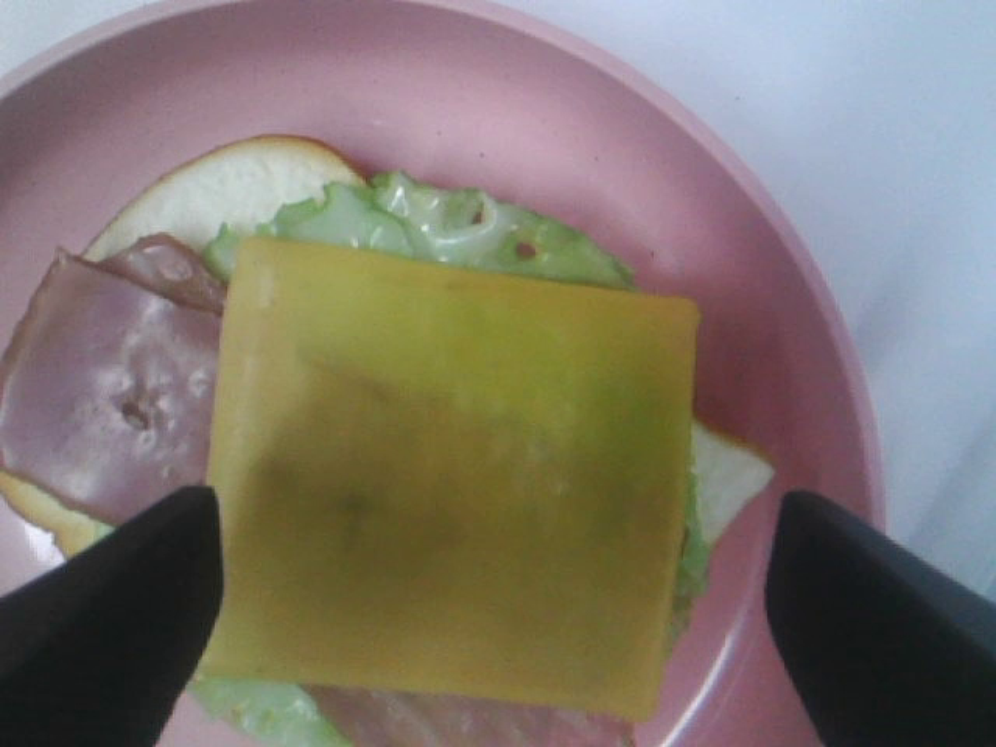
> Which horizontal direction in the image must a gripper holding the white bread slice @ (237,185) go to deliver it to the yellow cheese slice @ (447,473), right or left?
right
> If the wrist camera were aimed at the yellow cheese slice @ (447,473), which way should it pan to aim at the white bread slice @ (237,185), right or left?
left
